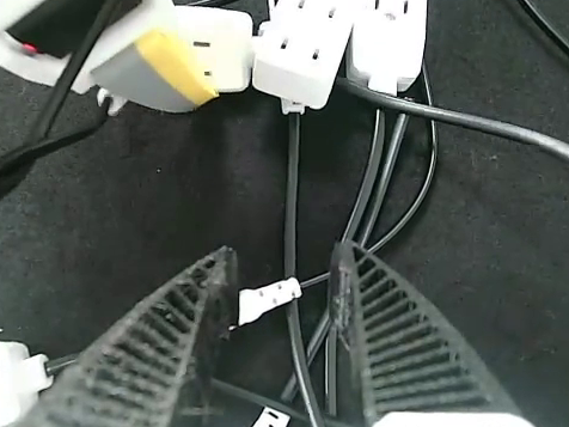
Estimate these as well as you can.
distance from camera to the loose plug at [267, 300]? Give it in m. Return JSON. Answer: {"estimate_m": 0.194}
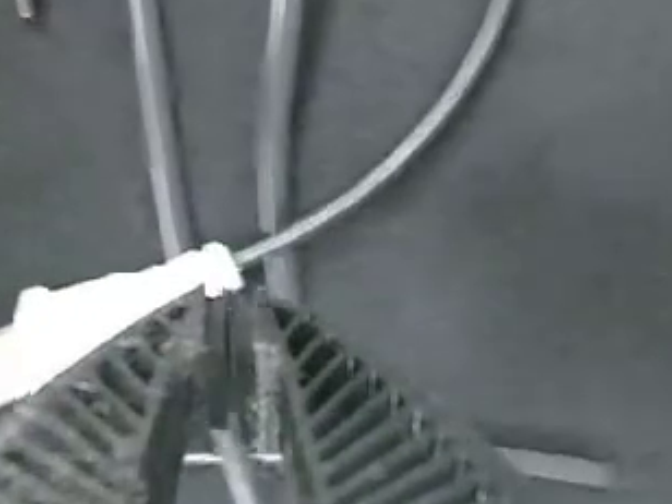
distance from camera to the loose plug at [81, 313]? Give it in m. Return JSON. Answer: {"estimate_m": 0.175}
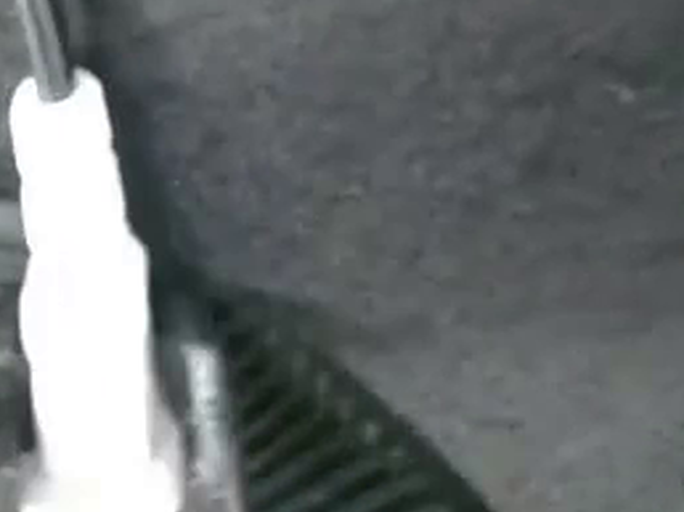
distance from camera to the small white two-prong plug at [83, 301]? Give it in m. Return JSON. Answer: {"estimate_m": 0.105}
